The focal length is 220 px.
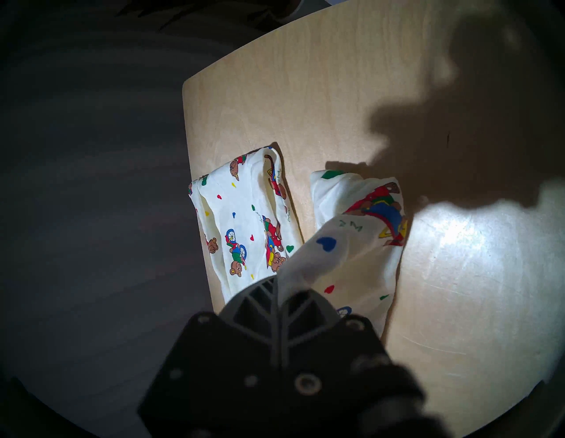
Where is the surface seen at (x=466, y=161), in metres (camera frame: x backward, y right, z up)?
(-0.125, 0.125, 0.038)

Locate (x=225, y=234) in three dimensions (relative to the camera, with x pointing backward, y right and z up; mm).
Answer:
(-350, -89, -27)

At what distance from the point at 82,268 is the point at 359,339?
3.240 feet

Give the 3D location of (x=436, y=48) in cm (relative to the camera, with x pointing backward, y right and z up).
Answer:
(-11.5, 10.7, 11.5)

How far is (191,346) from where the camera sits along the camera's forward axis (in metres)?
0.062

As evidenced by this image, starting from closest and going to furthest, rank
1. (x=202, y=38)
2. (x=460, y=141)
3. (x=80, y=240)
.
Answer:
(x=460, y=141), (x=80, y=240), (x=202, y=38)

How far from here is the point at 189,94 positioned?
1.140 ft

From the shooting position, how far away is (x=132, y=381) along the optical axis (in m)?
0.858

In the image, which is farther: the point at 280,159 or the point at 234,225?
the point at 234,225

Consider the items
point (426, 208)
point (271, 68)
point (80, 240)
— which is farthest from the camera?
point (80, 240)

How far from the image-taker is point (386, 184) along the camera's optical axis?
0.148m

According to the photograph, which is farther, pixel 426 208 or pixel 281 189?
pixel 281 189

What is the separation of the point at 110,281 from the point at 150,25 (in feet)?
3.295

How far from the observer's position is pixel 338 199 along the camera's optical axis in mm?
164

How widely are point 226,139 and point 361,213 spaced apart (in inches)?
9.47

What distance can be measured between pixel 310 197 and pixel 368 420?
199 millimetres

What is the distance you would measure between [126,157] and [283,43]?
30.21 inches

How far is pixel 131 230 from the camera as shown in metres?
0.788

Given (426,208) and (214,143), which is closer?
(426,208)

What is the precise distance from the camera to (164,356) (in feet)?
3.185

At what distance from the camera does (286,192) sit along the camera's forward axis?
24.1 cm

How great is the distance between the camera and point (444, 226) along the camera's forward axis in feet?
0.472

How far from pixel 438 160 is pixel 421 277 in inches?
3.67
